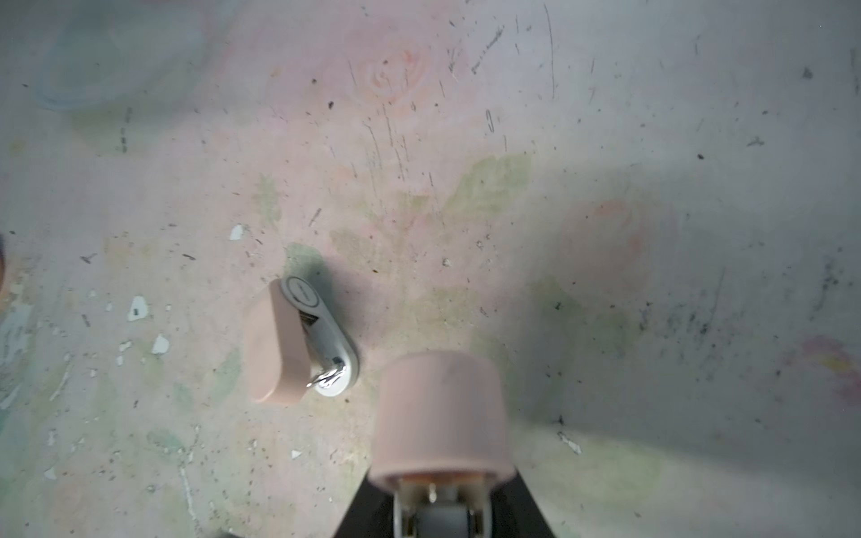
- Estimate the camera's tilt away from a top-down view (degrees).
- 19°
